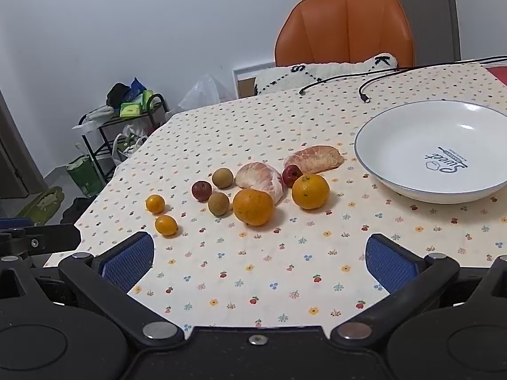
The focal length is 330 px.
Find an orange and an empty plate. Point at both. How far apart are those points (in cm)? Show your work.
Orange: at (310, 191), depth ≈ 33.7 cm
Empty plate: at (443, 151), depth ≈ 36.3 cm
Offset in the image plane ≈ 17.7 cm
Depth offset = 36.3 - 33.7 = 2.6 cm
Straight-line distance = sqrt(offset in the image plane^2 + depth offset^2) = sqrt(17.7^2 + 2.6^2) = 17.9 cm
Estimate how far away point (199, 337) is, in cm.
5.6
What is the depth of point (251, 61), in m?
1.935
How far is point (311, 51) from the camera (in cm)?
109.3
